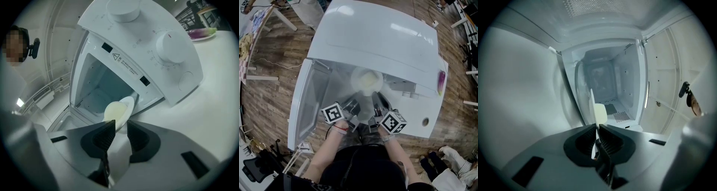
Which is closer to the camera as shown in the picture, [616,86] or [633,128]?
[633,128]

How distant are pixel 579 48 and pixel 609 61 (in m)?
0.28

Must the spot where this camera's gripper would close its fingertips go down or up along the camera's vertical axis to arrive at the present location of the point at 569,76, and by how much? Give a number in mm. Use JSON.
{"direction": "up", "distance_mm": 103}

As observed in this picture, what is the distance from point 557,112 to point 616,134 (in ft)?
0.39

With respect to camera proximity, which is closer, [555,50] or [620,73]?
[555,50]

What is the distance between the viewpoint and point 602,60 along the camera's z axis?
323 millimetres

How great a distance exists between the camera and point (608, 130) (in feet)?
0.24

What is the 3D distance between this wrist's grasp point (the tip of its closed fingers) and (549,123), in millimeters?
101

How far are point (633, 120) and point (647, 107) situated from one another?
3.68m

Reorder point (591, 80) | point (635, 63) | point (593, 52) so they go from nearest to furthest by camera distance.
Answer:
point (635, 63)
point (593, 52)
point (591, 80)

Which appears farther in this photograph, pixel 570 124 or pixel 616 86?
pixel 616 86

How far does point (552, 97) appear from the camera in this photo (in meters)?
0.10

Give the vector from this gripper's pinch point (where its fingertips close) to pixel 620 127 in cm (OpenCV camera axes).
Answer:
(8.5, 8.2, 9.9)

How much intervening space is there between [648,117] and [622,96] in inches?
139.02

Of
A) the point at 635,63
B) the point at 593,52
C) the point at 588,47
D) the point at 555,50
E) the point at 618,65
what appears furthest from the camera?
the point at 618,65

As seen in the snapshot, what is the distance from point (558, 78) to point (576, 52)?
0.278 ft

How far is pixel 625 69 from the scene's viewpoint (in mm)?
248

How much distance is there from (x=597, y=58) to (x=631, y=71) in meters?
0.21

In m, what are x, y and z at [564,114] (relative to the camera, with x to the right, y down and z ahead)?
(-0.085, 0.049, 0.124)

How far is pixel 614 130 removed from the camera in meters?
0.07

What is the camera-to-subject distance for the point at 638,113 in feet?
0.62

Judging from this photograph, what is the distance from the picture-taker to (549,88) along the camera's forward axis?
0.09 meters

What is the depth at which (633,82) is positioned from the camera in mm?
192

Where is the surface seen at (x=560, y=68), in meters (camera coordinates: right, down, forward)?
(-0.111, -0.076, 0.135)

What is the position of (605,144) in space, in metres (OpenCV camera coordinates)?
(0.014, 0.089, 0.081)

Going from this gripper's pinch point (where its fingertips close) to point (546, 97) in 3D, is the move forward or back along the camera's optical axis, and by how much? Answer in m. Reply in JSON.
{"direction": "back", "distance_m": 0.027}

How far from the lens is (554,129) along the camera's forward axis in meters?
0.08
